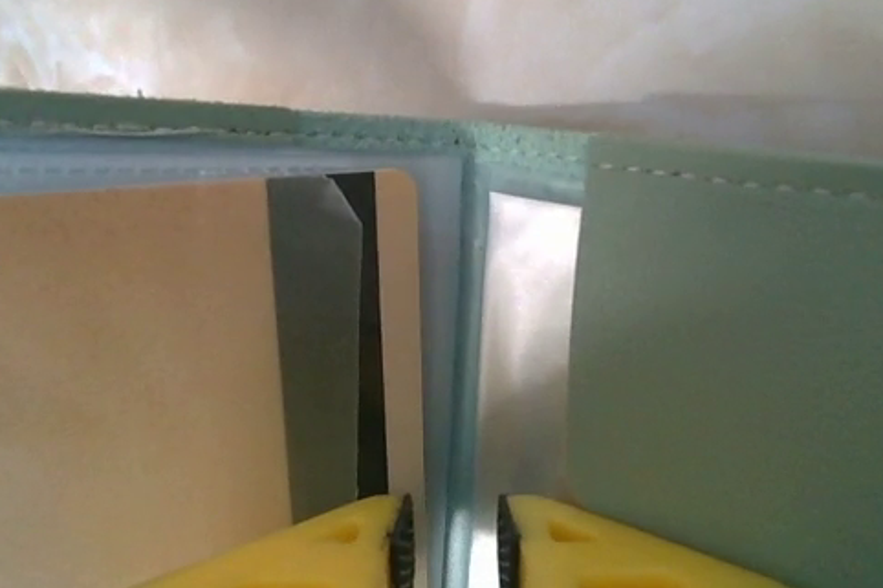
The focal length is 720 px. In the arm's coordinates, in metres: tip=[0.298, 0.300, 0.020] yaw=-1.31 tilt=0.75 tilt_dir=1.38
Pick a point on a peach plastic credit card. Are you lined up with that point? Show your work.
Peach plastic credit card: pixel (68, 398)
Spot straight below the gripper: (494, 508)
Error right in the picture ≈ -0.017 m
Error up in the picture ≈ 0.024 m
Picture right, in the arm's axes = (cos(yaw), sin(yaw)) = (cos(-1.31), sin(-1.31)) = (0.258, -0.966)
Picture up, in the arm's axes = (-sin(yaw), cos(yaw)) = (0.966, 0.258)
Move = error right · picture right + error up · picture up = -0.017 · (0.258, -0.966) + 0.024 · (0.966, 0.258) = (0.019, 0.023) m
New position = tip + move = (0.298, 0.300) + (0.019, 0.023) = (0.317, 0.323) m
Length of the move = √(0.019² + 0.023²) = 0.030 m
Lined up (within 0.02 m)? 0.030 ≥ 0.02, so no
